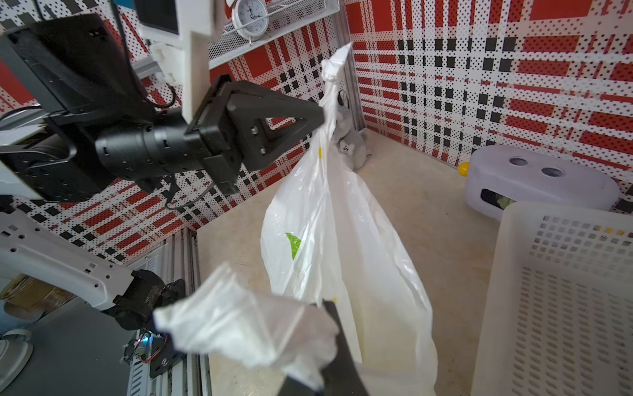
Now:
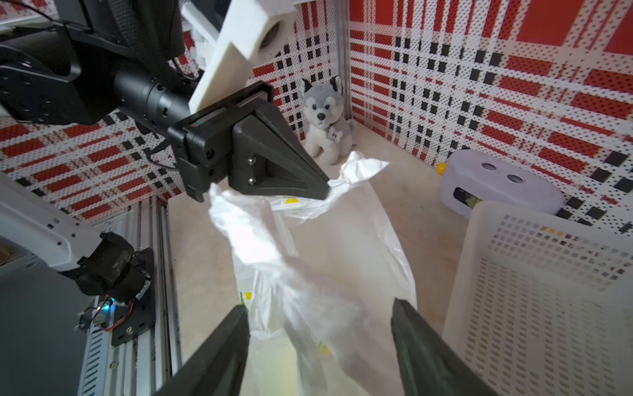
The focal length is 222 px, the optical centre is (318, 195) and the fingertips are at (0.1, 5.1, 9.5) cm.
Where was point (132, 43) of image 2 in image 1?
[103, 102]
